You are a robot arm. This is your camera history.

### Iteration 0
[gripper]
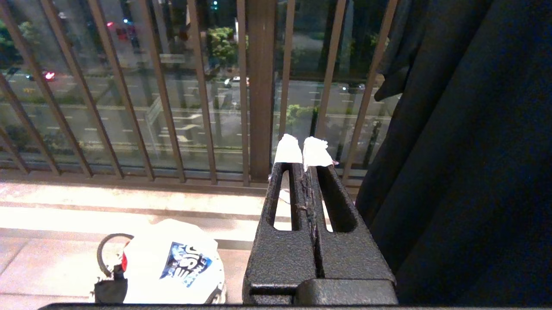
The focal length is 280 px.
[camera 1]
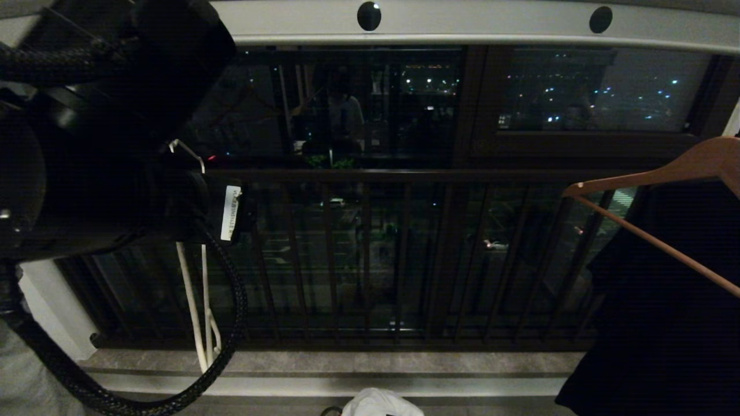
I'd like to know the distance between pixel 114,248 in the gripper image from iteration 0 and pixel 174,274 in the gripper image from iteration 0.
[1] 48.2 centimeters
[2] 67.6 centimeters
2
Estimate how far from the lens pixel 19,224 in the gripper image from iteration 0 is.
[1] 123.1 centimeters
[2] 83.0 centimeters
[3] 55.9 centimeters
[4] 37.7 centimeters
1

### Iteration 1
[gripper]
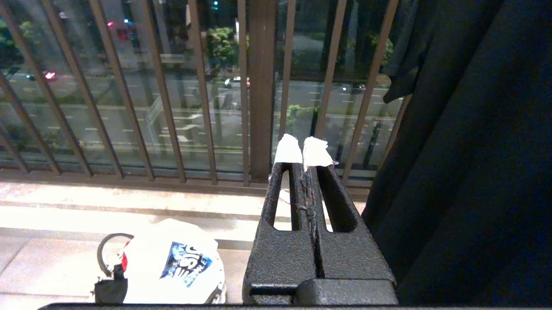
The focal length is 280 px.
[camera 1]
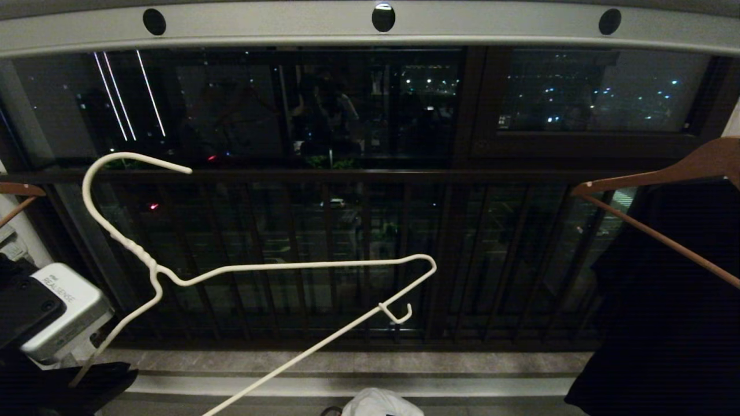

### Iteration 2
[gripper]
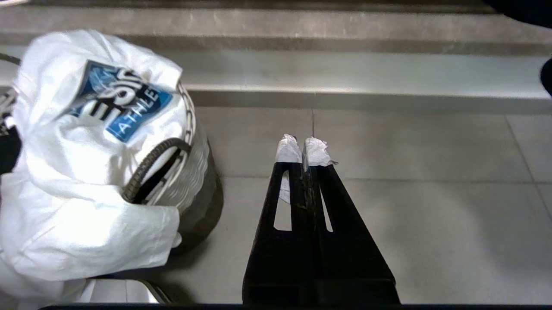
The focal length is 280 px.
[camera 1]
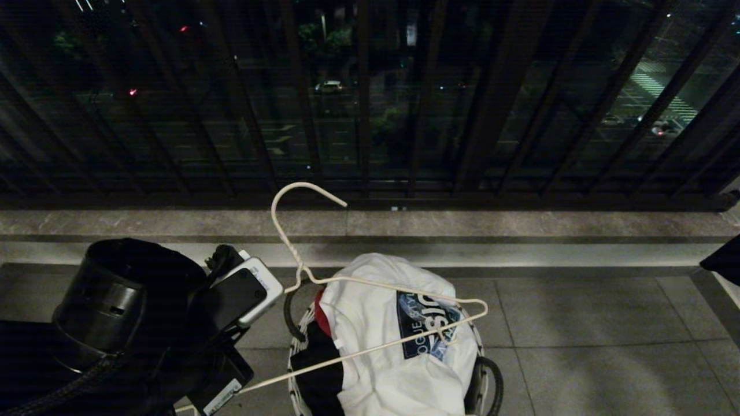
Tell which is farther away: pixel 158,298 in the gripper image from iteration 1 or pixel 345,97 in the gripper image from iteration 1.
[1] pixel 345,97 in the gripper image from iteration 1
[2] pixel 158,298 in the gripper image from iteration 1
1
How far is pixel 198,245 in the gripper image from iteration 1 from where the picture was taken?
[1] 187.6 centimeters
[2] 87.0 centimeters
2
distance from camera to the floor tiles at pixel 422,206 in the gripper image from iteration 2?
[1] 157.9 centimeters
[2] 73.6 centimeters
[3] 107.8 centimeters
2
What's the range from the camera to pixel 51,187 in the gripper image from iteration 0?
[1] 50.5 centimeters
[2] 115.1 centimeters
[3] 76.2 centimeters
2
